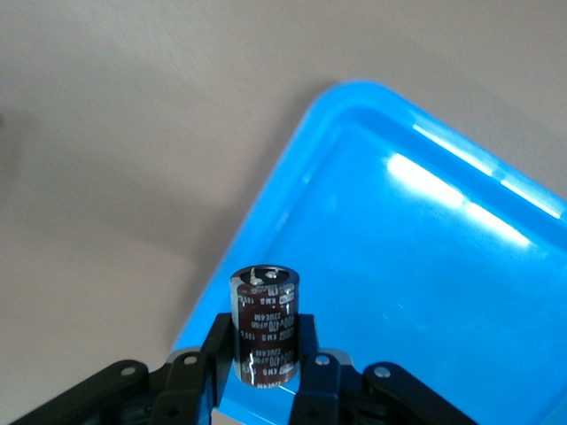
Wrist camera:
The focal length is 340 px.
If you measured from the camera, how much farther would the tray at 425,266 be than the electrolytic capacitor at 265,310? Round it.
approximately 0.12 meters
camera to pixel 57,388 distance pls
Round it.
approximately 0.30 meters
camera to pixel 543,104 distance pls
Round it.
approximately 0.24 meters
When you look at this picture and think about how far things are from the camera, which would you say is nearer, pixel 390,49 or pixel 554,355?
pixel 390,49
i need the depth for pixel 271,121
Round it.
approximately 0.24 meters
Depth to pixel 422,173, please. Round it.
approximately 0.25 meters
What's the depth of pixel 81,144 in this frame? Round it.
approximately 0.25 meters
